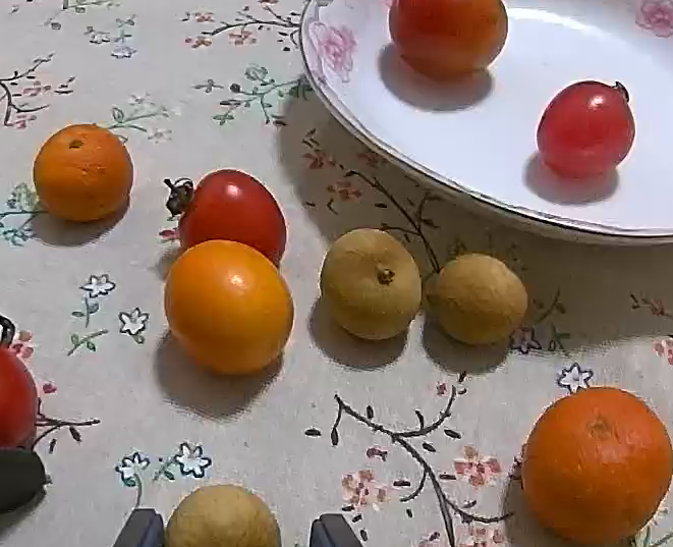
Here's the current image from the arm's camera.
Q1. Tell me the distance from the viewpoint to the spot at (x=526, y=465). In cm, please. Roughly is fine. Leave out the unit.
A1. 17

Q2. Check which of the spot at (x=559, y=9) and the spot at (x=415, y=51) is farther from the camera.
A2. spot at (x=559, y=9)

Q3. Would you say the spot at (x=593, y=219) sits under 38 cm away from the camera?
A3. yep

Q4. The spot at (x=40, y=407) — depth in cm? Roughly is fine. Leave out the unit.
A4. 18

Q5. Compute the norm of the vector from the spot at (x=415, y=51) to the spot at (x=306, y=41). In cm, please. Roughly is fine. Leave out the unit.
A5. 4

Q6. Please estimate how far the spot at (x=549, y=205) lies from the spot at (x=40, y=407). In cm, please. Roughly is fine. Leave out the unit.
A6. 16

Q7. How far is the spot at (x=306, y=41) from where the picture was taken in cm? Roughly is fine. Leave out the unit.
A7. 24

